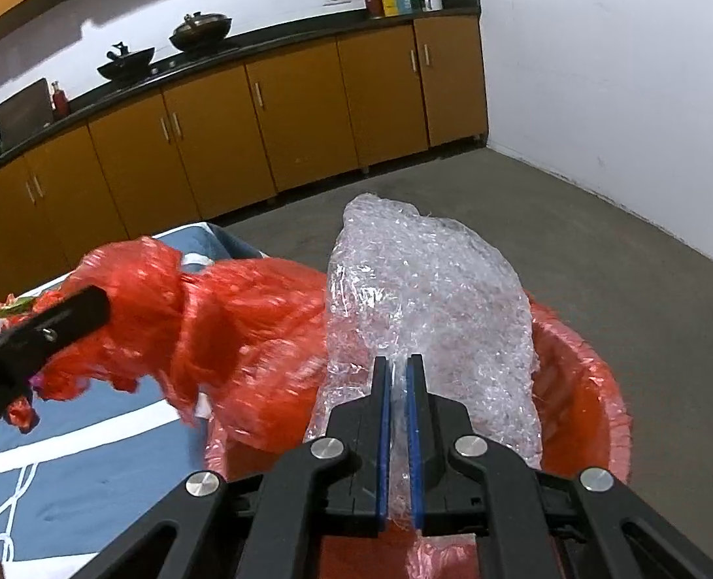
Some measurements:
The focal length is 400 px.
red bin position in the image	(x=602, y=392)
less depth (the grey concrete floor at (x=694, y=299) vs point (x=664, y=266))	the grey concrete floor at (x=694, y=299)
